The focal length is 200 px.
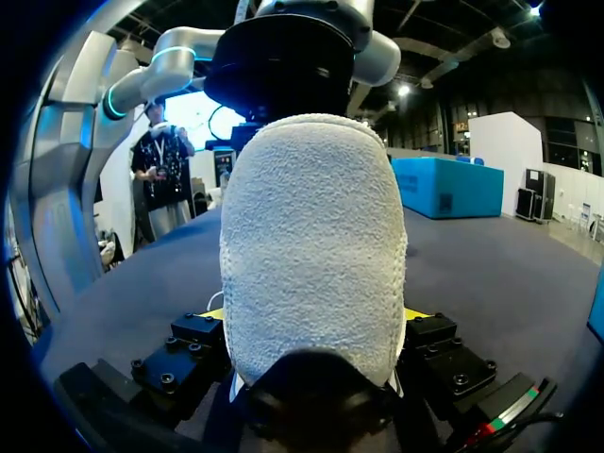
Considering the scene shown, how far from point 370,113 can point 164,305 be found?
23.473 feet

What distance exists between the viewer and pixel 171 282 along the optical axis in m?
0.193

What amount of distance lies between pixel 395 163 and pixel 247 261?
0.620 metres

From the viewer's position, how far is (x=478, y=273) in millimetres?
177

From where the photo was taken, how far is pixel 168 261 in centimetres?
24.9

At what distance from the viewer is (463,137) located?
4.112 meters

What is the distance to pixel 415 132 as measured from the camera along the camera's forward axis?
5.414 metres

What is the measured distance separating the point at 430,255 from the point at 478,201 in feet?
1.087

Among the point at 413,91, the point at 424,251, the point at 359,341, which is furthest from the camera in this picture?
the point at 413,91

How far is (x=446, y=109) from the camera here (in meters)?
4.362

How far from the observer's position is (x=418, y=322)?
72 mm

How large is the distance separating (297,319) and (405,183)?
55.8cm

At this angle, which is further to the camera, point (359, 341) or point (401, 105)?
point (401, 105)

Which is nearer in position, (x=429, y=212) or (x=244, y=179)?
(x=244, y=179)

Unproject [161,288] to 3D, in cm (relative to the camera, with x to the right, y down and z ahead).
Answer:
(-18.5, 6.8, 18.0)

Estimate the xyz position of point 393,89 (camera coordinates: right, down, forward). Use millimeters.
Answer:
(2621, -4811, 5036)

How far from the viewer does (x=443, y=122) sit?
14.772 feet

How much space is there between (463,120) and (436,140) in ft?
3.950

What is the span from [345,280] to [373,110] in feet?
23.569

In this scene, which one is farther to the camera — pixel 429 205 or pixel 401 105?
pixel 401 105

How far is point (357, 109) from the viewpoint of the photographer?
5706 mm

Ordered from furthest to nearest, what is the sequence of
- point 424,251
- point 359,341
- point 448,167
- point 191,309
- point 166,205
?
point 166,205
point 448,167
point 424,251
point 191,309
point 359,341

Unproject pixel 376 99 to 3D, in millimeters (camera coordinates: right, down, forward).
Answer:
(2070, -4506, 5437)
